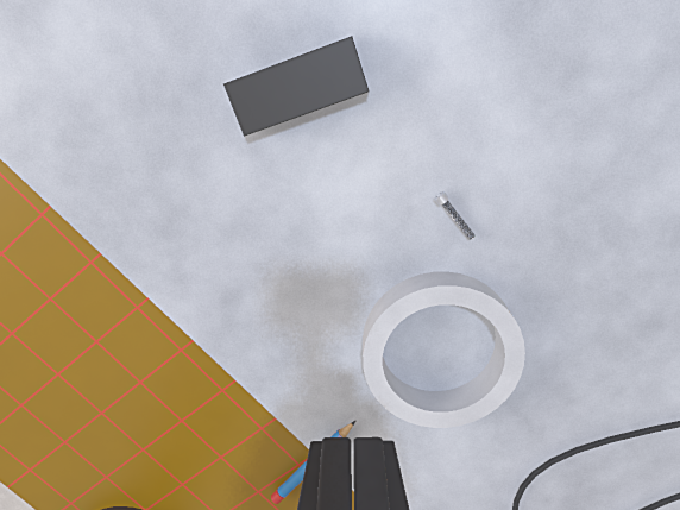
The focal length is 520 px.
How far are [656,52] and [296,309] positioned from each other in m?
0.255

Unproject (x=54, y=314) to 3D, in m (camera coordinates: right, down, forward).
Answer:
(-0.192, 0.040, 0.351)

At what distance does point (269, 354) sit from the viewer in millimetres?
352

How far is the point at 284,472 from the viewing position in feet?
1.270

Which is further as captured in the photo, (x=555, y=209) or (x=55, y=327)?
(x=55, y=327)

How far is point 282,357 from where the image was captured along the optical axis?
1.157 ft

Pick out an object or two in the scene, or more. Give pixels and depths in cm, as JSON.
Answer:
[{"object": "bolt", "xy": [454, 214], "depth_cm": 31.2}, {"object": "pen", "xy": [298, 473], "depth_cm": 37.5}, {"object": "block", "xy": [297, 86], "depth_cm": 27.8}]

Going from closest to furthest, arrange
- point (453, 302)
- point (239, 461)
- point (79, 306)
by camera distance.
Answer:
point (453, 302) < point (79, 306) < point (239, 461)

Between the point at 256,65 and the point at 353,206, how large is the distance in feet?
0.318

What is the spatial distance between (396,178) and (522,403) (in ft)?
0.594

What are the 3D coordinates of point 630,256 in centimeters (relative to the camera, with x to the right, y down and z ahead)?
(18.0, 0.1, 32.2)

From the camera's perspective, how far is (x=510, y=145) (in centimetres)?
30.4

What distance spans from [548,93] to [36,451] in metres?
0.429

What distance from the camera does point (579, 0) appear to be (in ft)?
0.915

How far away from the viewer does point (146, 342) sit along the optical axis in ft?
1.167

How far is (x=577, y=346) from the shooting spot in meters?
0.343

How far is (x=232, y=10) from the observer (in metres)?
0.286

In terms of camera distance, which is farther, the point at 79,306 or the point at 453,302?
the point at 79,306
